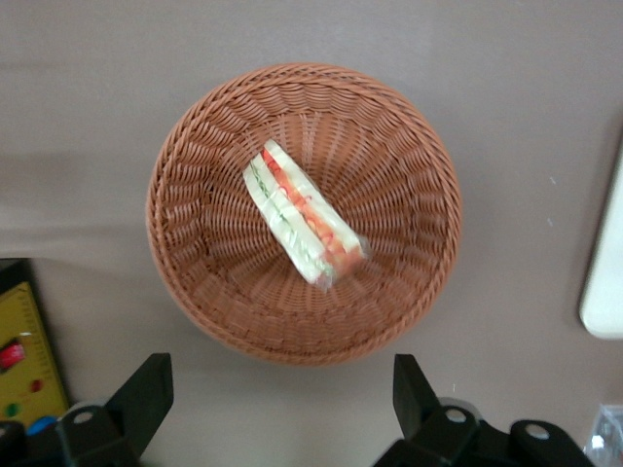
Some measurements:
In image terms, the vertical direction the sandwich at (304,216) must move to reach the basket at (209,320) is down.
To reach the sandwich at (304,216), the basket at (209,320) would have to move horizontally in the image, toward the right.
